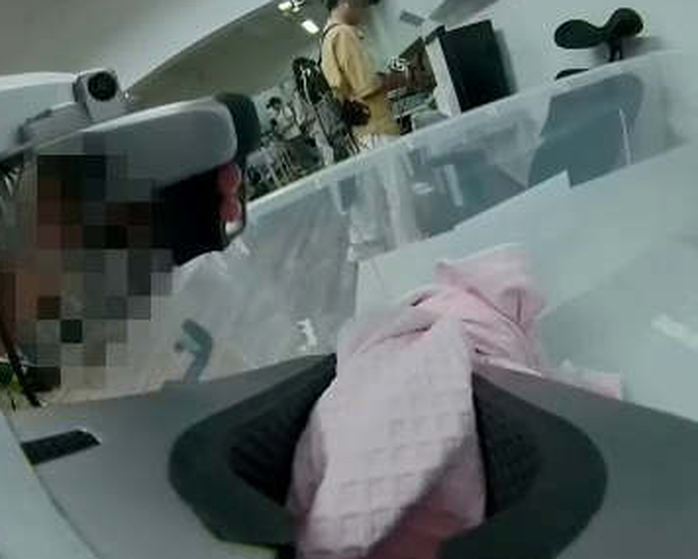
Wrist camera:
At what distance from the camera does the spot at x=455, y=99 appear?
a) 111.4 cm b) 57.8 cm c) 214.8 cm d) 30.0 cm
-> a
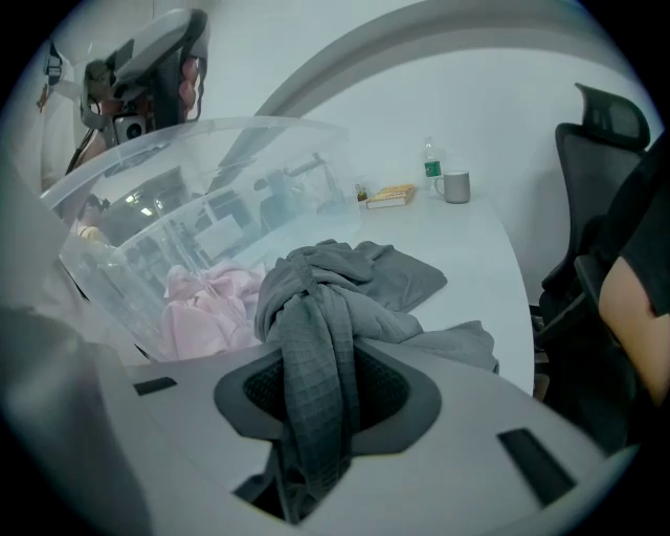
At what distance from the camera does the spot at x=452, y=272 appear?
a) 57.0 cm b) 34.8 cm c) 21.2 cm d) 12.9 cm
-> c
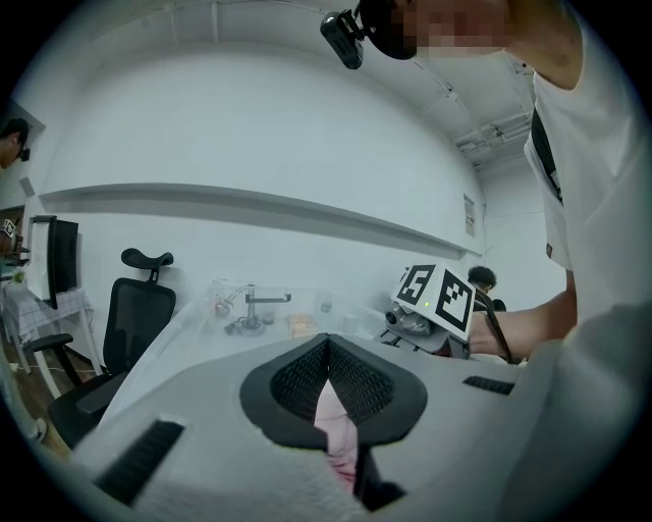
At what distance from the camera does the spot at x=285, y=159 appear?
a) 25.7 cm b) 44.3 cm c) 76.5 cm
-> c
